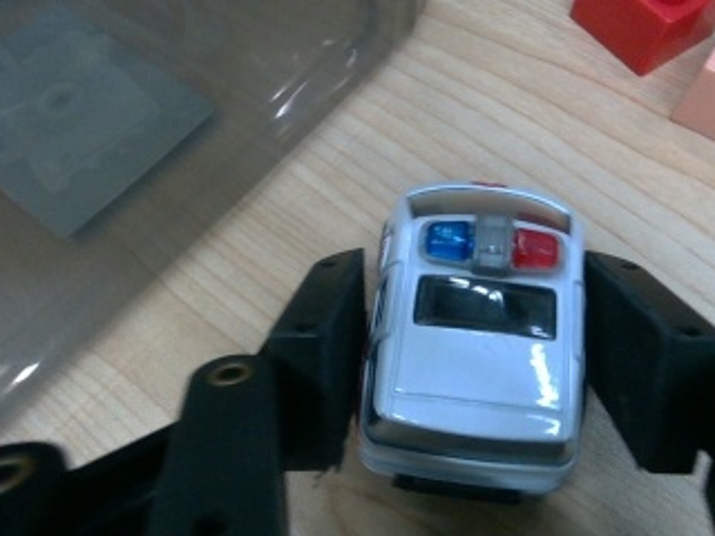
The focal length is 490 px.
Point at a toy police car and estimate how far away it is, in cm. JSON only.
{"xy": [472, 358], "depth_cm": 6.7}
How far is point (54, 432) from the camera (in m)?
0.10
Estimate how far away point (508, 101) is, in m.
0.14
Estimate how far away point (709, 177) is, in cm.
12.6
